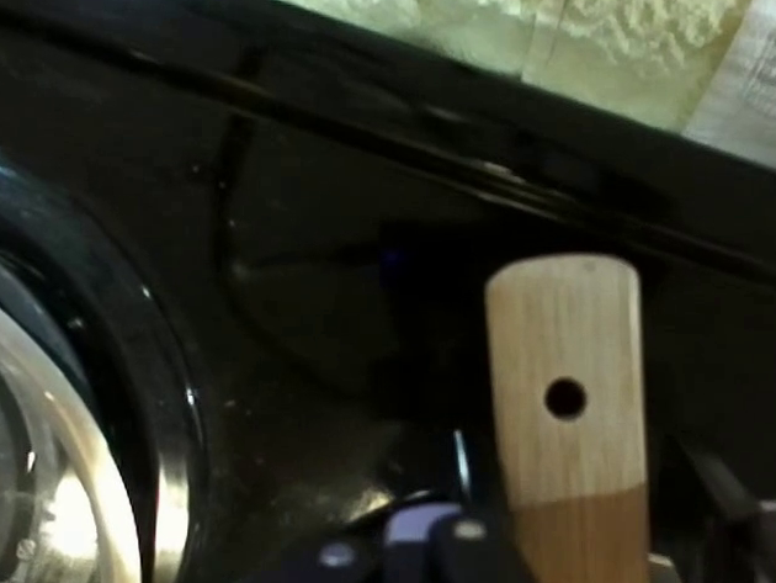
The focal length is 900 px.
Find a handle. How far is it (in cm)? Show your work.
Pixel: (558, 300)
Opposite edges: (502, 473), (646, 467)
Size in the image = √((646 − 502)² + (473 − 467)²) = 144 px
Physical size ≈ 2.4 cm
Depth = focal length × physical size ÷ size in the image = 900 × 2.4 ÷ 144 = 15.0 cm
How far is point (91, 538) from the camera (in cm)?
23.5
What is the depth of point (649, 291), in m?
0.235
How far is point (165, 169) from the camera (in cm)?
23.4
